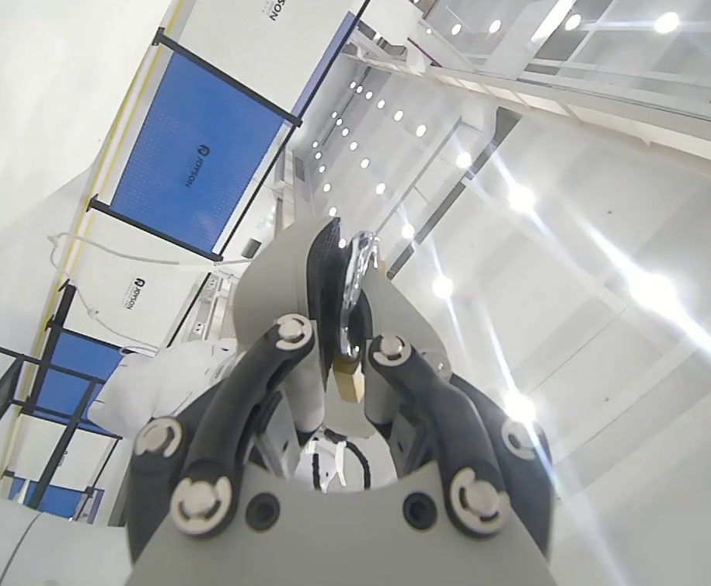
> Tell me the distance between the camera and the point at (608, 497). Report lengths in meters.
3.53 metres
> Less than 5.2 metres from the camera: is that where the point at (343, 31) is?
Yep
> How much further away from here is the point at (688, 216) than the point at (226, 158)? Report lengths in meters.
0.48 metres
